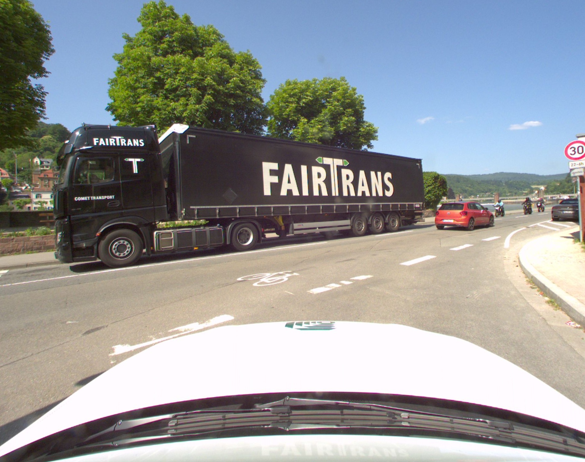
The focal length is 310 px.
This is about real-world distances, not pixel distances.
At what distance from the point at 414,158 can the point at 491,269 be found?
38.0 feet

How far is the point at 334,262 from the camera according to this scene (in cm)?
784

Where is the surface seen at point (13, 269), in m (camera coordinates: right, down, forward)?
(-8.23, 1.11, 9.60)

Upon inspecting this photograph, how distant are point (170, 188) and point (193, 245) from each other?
200 cm

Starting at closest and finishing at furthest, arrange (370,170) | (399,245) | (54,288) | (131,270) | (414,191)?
(54,288) → (131,270) → (399,245) → (370,170) → (414,191)

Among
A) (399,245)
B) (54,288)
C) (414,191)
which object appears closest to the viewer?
(54,288)

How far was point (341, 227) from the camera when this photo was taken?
1354 centimetres

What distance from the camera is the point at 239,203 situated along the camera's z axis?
10.4 meters

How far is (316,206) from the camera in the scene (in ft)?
41.4

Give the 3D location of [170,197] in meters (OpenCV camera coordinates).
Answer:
(-3.92, -1.08, 10.05)

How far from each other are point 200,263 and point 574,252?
31.4 ft

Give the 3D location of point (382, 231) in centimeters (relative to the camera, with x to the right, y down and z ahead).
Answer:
(479, 4, 1615)

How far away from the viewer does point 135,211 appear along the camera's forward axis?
8692 millimetres

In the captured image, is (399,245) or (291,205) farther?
(291,205)

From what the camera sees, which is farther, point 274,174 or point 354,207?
point 354,207

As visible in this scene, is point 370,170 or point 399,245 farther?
point 370,170

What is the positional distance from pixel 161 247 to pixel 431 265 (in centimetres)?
724

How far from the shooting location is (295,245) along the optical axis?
37.5 feet

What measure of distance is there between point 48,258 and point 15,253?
2248mm

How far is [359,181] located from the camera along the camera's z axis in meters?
14.1

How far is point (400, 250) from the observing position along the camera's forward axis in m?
9.38

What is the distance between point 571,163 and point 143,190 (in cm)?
1272

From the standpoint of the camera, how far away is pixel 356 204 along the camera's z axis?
1393 centimetres
